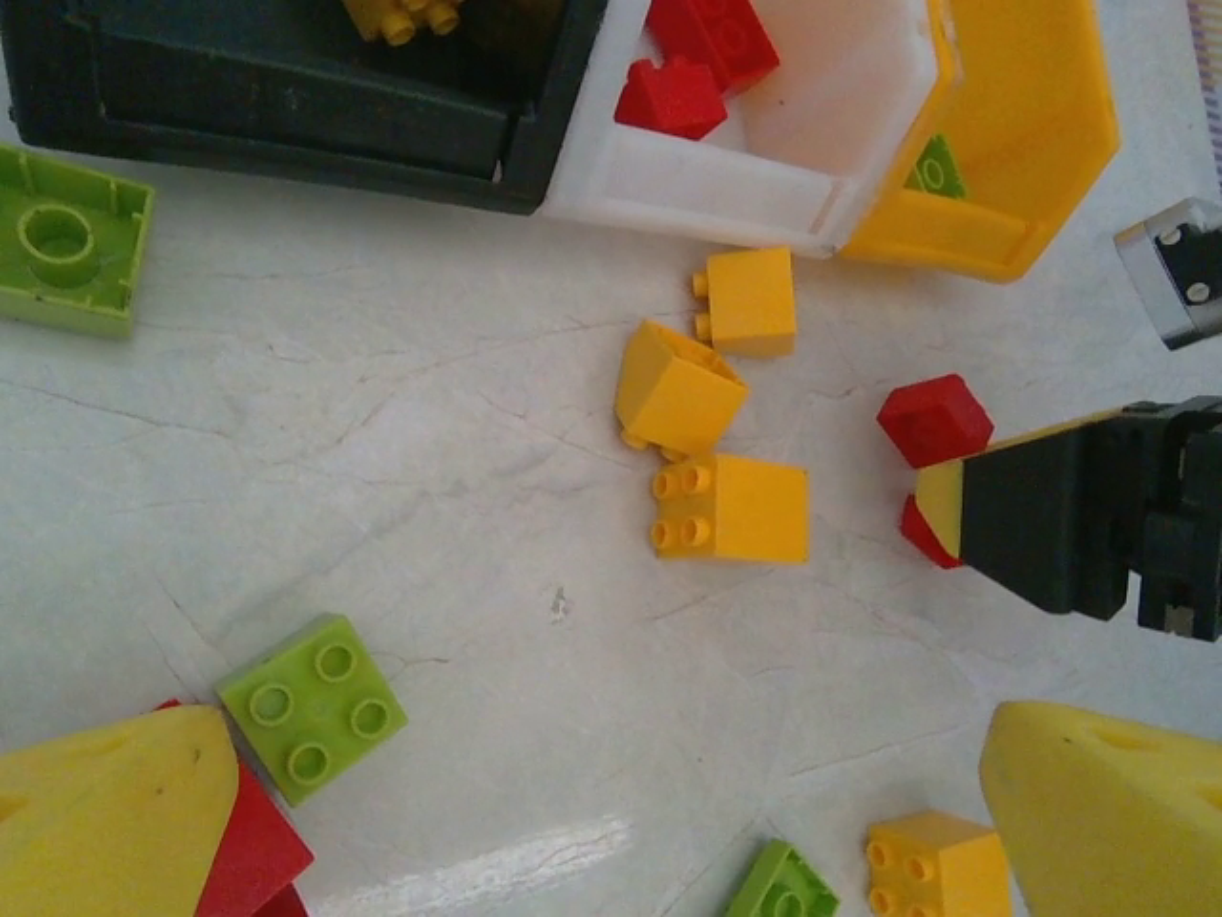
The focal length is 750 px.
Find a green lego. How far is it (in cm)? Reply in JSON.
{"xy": [316, 703], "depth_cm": 17.3}
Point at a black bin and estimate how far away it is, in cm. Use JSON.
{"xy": [287, 96], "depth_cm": 16.9}
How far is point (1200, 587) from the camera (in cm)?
20.5
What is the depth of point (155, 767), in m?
0.078
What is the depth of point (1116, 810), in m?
0.071
